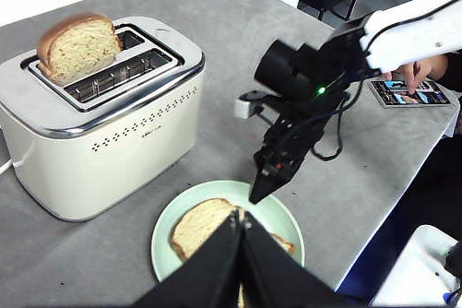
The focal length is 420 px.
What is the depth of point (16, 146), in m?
0.497
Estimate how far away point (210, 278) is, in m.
0.089
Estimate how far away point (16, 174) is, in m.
0.566
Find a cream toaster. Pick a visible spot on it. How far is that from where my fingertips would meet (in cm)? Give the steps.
Where the fingertips would meet: at (239, 225), depth: about 13.3 cm
Cream toaster: at (104, 140), depth: about 47.1 cm
Forward = object depth - fingertip depth = 47.1 - 13.3 = 33.8 cm
Right of the fingertips: about -15.2 cm
Down from the fingertips: about -2.7 cm
Straight-line distance = sqrt(forward^2 + right^2 + down^2) = sqrt(33.8^2 + (-15.2)^2 + (-2.7)^2) = 37.2 cm
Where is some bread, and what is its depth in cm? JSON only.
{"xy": [199, 224], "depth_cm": 56.1}
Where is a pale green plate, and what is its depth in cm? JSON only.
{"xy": [281, 216], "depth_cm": 59.9}
